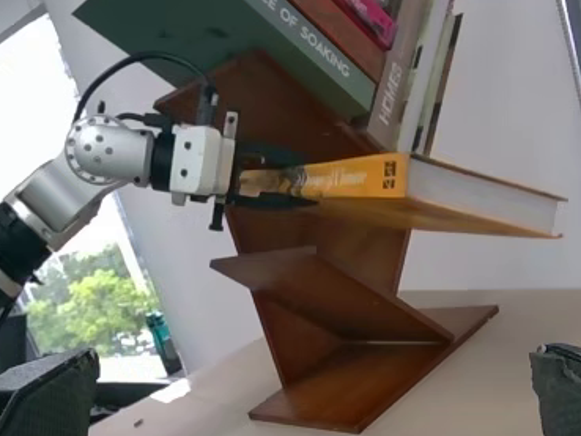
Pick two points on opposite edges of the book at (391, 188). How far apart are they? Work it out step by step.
Actual span ~ 21.6 cm
Edges: (258, 169), (557, 212)
Span in the image = sqrt((557 - 258)**2 + (212 - 169)**2) = 302 px
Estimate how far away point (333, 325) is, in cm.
72.2
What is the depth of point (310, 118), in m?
0.57
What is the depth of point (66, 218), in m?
0.49
